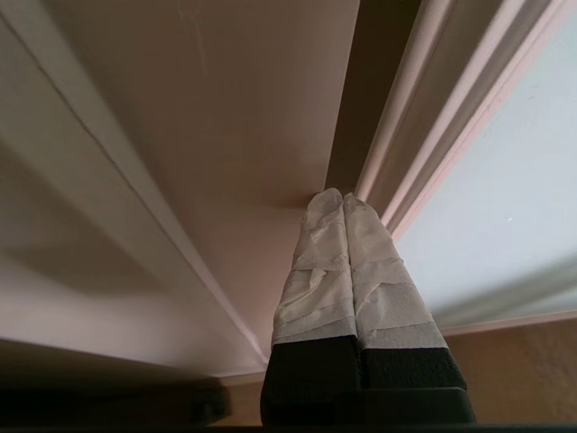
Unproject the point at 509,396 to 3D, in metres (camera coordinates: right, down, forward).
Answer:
(0.462, 0.375, 0.787)

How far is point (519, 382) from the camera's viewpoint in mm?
798

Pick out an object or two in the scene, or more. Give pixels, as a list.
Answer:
- sliding wardrobe door (565, 151)

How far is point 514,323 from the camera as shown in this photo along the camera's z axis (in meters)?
0.825

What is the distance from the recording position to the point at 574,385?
0.795 meters

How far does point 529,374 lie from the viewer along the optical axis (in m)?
0.803

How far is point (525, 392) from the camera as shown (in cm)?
79.0

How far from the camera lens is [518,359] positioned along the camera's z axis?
2.675 feet

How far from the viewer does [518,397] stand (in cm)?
78.6

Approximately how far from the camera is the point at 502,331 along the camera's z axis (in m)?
0.841
